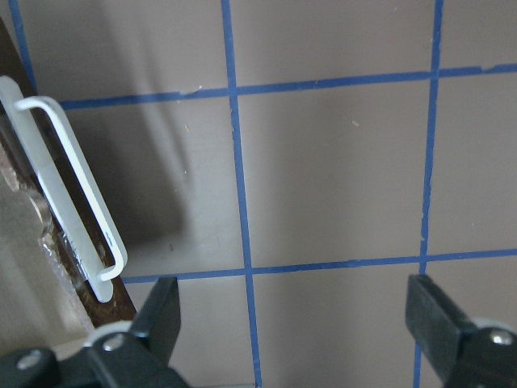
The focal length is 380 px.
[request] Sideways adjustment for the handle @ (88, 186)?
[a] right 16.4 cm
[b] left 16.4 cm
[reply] b
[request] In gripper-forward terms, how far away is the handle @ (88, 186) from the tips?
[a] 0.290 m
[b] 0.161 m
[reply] b
